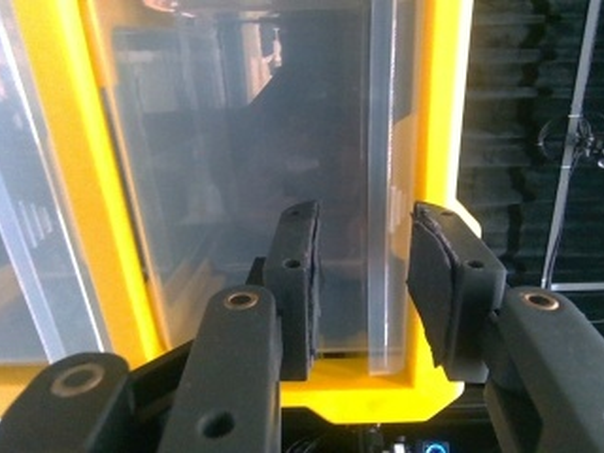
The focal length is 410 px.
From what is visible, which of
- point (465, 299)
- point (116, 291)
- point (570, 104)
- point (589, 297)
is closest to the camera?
point (465, 299)

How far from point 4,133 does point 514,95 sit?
1996 mm

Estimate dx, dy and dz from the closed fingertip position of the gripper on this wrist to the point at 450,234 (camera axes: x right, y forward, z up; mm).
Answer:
(13, -29, 5)

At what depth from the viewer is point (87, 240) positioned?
12.1cm

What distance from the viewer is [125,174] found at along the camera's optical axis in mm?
121

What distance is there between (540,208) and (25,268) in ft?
7.12

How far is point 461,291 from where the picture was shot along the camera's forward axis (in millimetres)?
73

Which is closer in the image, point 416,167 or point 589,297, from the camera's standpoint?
point 416,167

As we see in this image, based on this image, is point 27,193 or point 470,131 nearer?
point 27,193

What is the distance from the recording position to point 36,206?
114 millimetres

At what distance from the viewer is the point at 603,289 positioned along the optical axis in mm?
1939

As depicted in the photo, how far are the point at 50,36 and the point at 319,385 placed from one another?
119 millimetres

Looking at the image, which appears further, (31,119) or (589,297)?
(589,297)

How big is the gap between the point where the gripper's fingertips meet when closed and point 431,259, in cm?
2.8

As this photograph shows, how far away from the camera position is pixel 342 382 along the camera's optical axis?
0.13 m

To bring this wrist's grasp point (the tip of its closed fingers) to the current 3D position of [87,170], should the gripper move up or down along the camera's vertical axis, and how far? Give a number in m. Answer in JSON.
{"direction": "up", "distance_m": 0.021}

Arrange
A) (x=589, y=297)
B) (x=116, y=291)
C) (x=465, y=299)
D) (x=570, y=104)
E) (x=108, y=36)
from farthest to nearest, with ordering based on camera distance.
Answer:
(x=589, y=297), (x=570, y=104), (x=116, y=291), (x=108, y=36), (x=465, y=299)

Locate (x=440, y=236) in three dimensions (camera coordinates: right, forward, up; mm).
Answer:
(29, 83, -2)

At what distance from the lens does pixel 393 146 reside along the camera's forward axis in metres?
0.09

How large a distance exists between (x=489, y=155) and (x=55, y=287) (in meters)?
1.99

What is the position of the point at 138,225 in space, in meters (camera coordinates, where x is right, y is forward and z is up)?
(-0.046, 0.121, 0.000)

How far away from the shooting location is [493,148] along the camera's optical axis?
182.3cm

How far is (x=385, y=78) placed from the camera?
0.276 ft

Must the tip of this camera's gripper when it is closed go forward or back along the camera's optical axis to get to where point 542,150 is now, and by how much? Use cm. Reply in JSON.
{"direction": "forward", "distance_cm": 166.6}

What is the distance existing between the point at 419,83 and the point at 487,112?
76.01 inches

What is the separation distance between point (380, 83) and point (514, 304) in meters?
0.05

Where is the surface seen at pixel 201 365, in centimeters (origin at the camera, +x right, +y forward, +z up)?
(-1.4, 5.8, -1.9)
